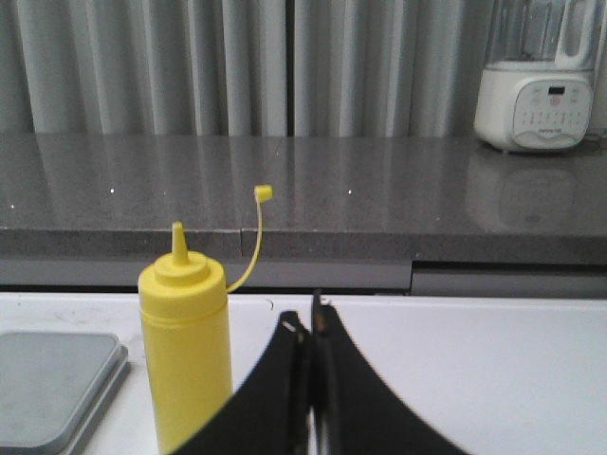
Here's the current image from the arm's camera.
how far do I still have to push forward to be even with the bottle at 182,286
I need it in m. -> 0.189 m or so.
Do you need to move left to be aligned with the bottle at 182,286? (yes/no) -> Yes.
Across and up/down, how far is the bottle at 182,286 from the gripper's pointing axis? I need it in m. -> It's 0.086 m to the left and 0.089 m down in the gripper's frame.
